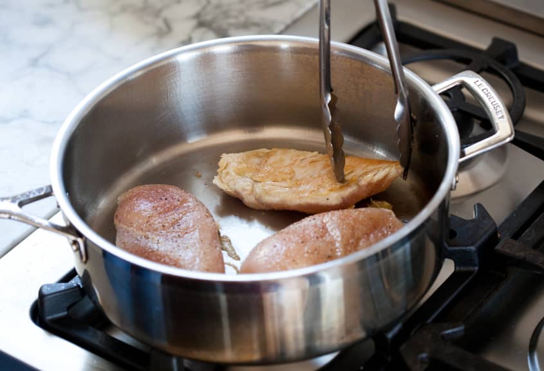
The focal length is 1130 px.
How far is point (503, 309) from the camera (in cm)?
73.9
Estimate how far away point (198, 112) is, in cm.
87.3
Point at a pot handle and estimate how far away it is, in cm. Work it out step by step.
Location: (489, 108)
Edges: (463, 71), (498, 146)
Span in pixels = √((498 − 463)² + (146 − 71)²) = 83 px
Physical span ≈ 5.5 cm
Distance from the camera = focal length × physical span ÷ span in pixels = 1130 × 5.5 ÷ 83 = 74.9 cm
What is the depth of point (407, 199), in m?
0.818
